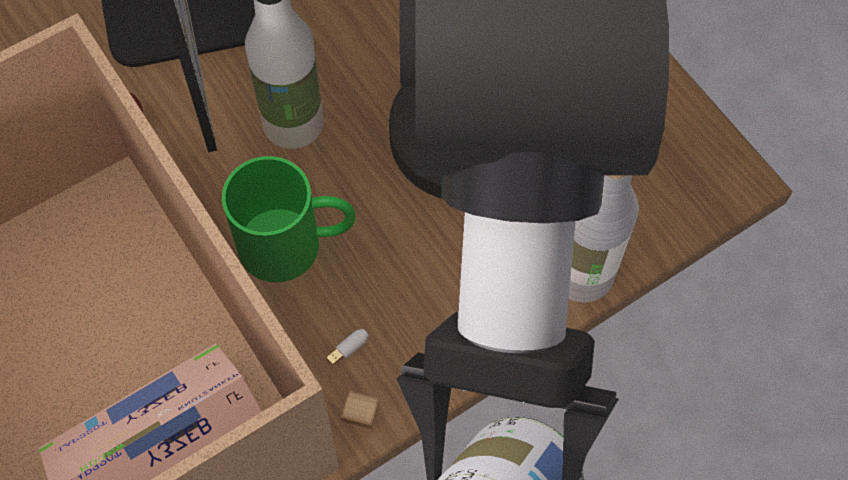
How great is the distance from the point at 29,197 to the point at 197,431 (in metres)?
0.307

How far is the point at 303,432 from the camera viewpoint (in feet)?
3.047

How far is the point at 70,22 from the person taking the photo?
1002 millimetres

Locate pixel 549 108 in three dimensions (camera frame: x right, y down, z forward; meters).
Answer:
(0.059, -0.062, 0.583)

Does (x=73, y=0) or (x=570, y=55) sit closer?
(x=570, y=55)

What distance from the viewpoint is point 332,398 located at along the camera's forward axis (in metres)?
1.099

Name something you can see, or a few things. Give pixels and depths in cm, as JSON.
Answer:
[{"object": "block", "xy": [360, 409], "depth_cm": 107.9}]

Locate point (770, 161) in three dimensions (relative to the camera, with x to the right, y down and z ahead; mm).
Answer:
(581, -132, 2082)

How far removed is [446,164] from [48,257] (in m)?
0.652

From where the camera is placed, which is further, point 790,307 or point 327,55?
point 790,307

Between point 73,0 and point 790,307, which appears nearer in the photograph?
point 73,0

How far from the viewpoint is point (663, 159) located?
1.203 m

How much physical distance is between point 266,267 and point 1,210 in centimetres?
25.6

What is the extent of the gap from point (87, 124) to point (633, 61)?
2.210 ft

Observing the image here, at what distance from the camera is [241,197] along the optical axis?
1.119 meters

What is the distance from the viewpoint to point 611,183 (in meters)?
0.960

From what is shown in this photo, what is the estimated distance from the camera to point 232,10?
126.1 cm

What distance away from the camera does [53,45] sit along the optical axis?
1.006 m
